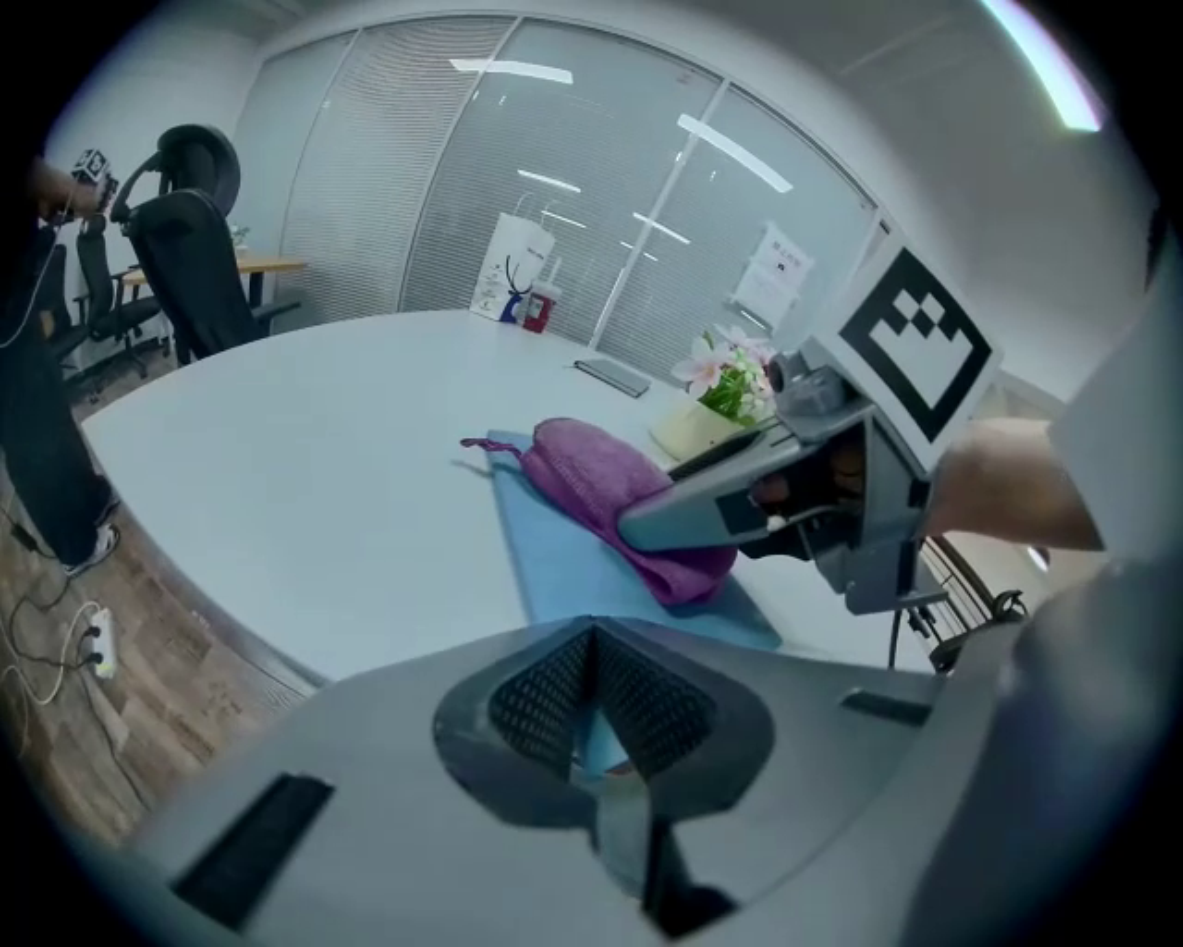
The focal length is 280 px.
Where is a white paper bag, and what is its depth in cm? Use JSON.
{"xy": [520, 241], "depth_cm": 59.2}
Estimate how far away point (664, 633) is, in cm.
9.2
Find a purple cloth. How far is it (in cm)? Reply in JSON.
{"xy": [577, 465], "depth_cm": 15.8}
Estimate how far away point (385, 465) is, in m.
0.146
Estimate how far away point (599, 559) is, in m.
0.150
